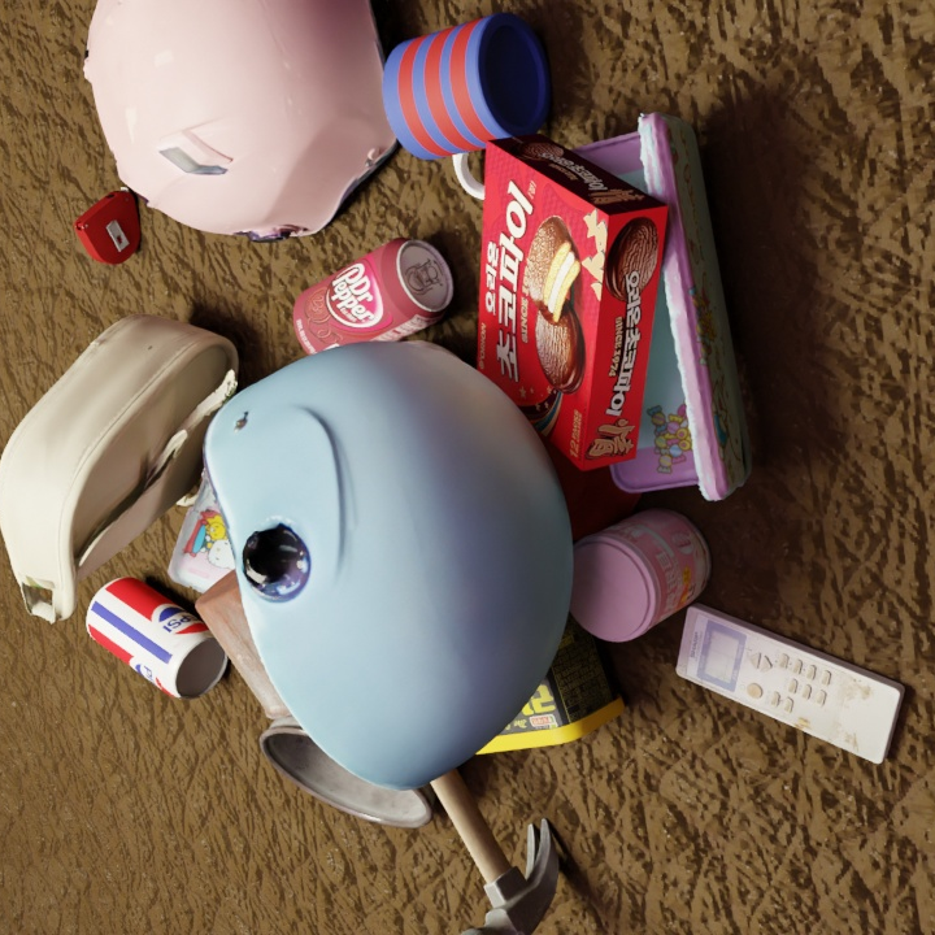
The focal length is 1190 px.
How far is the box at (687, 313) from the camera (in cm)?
67.9
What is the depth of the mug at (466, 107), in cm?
74.9
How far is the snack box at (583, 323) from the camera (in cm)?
69.1
